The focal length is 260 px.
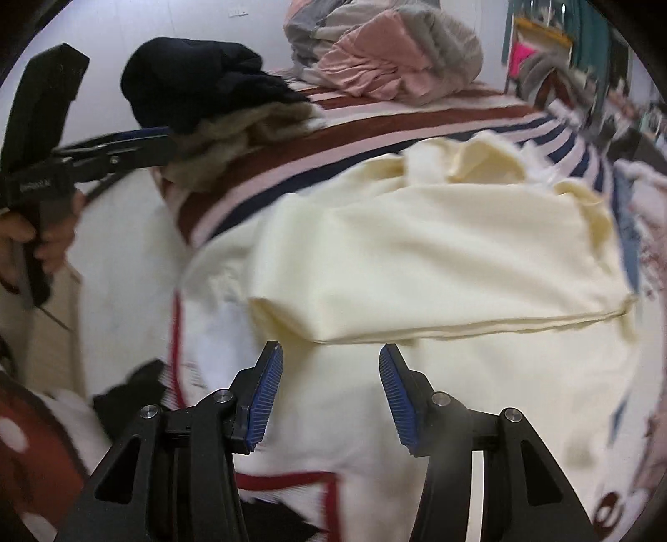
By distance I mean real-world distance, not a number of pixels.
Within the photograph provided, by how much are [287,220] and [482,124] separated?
566mm

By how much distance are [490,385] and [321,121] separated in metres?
0.399

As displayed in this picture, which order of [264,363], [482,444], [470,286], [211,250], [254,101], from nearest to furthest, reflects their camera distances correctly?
[482,444]
[264,363]
[470,286]
[211,250]
[254,101]

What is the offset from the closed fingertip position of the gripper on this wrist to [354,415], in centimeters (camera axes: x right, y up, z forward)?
(1.5, -3.9, 0.4)

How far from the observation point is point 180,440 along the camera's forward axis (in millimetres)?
63

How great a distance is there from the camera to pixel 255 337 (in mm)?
164

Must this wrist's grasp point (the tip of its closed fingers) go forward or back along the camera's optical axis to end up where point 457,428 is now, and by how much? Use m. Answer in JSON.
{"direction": "back", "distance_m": 0.069}

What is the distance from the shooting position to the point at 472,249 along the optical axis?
0.174 metres

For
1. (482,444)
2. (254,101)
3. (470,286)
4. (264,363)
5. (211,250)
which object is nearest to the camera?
(482,444)

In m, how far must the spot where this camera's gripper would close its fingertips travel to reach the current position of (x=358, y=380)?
0.030

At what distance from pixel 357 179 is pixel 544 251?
0.193 m

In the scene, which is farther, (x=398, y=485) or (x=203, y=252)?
(x=203, y=252)

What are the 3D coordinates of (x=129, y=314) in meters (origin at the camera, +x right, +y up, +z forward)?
(-0.807, -0.124, 0.813)

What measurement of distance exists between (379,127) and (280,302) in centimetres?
35.3

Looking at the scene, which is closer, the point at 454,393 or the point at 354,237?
the point at 454,393

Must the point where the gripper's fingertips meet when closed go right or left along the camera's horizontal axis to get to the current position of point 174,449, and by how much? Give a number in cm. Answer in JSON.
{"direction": "left", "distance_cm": 5.3}

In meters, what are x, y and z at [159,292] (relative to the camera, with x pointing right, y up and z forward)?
(-0.668, -0.032, 0.865)

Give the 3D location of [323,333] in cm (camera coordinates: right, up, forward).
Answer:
(-0.2, -3.0, 15.4)

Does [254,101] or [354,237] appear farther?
[254,101]

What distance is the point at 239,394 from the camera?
7.9 cm

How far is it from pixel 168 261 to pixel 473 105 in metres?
1.269

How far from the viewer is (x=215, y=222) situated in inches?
9.37

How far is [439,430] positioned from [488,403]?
0.305ft

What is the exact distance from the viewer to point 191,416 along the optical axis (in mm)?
71

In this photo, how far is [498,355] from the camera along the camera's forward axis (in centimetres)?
13.8

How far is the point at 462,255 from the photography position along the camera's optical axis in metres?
0.172

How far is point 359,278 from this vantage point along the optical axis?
17.0 centimetres
